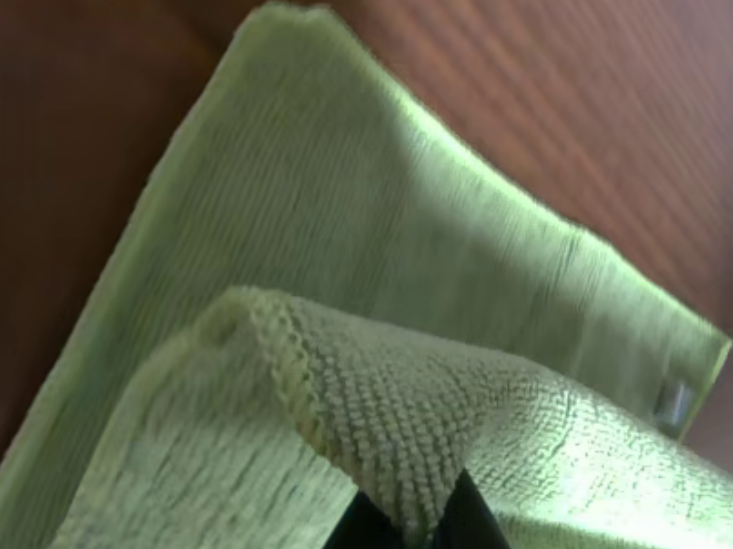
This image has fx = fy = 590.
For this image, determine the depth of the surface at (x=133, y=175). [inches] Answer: approximately 5.0 inches
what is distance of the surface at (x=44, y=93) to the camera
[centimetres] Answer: approximately 11.5 centimetres
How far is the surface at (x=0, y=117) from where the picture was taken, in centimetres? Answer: approximately 11.2 centimetres
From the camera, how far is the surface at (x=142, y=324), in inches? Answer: approximately 5.2 inches
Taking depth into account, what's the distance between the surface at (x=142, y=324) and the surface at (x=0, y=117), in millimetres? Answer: approximately 48 millimetres
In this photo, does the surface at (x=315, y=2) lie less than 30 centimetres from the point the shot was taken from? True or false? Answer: true
